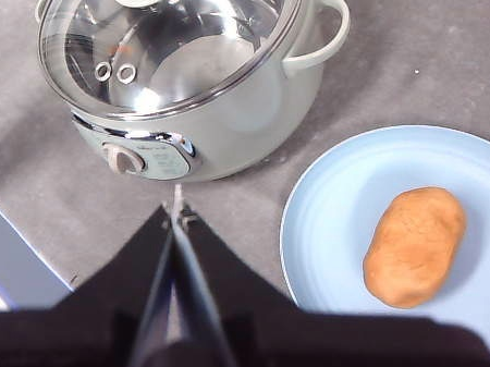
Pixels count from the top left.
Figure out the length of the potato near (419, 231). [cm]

8.9 centimetres

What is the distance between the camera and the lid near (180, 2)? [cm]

51.5 centimetres

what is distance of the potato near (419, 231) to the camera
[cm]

33.3 centimetres

